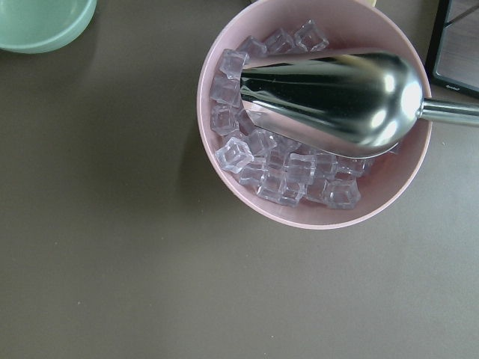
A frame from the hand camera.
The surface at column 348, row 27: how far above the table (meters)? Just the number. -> 0.073
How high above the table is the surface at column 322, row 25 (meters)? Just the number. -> 0.064
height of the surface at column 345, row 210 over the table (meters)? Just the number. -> 0.070
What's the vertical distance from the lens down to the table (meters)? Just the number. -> 0.368
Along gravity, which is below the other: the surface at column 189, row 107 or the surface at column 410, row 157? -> surface at column 189, row 107
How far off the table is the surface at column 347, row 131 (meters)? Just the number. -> 0.104
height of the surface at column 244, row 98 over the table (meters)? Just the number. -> 0.082
